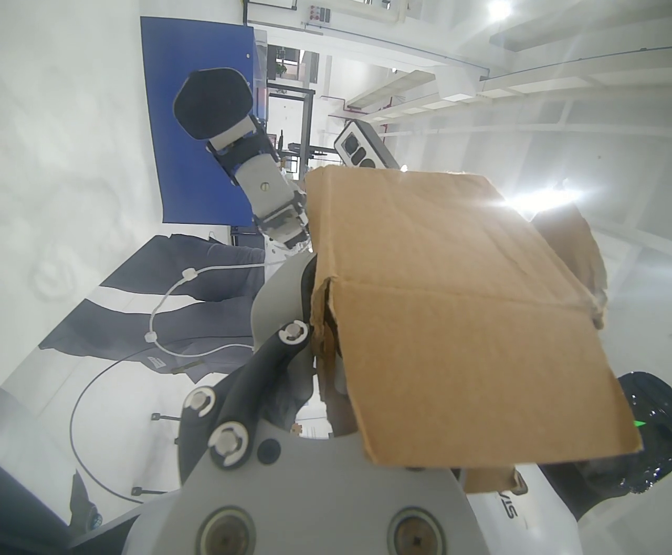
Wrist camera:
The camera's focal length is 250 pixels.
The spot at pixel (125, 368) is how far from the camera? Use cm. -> 153.6 cm, roughly.
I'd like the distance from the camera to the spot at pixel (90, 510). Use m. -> Its depth is about 0.590 m.
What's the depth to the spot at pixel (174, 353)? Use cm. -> Roughly 72.0 cm from the viewpoint.
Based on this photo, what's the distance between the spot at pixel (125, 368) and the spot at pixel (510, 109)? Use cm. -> Somewhere around 720.4 cm.
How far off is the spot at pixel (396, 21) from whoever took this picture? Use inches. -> 181.7 in.
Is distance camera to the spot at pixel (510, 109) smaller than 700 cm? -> Yes.
